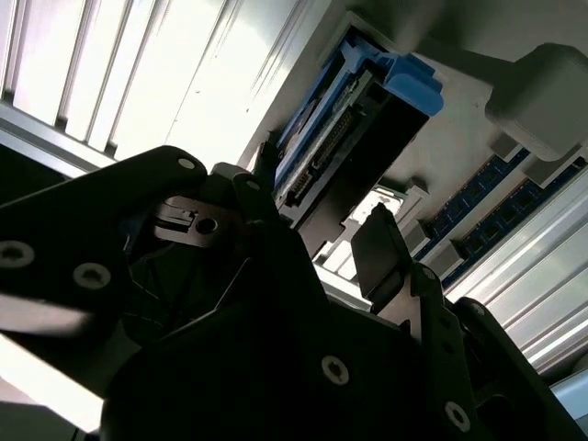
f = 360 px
Please estimate how far the point at (150, 170) lies from the disk at (354, 128). Measure in mm. -> Approximately 62 millimeters
What is the true 3D distance from the point at (507, 28) to the point at (275, 85) (mm)? -> Approximately 152 millimeters
does the disk at (354, 128) exceed 230 millimeters in distance from the camera
(yes/no) -> No
Tell me the distance from the viewpoint to the point at (168, 115). Measure in mm. -> Approximately 271 millimeters
Estimate how far from the lens the point at (150, 170) is. Measure in mm. -> Approximately 96 millimeters
Check whether the distance from the camera to the point at (64, 203) is below 40 millimeters. (yes/no) -> No
Tell me how far it is between the point at (168, 115) and the point at (64, 203). Measure in mm. -> Approximately 215 millimeters
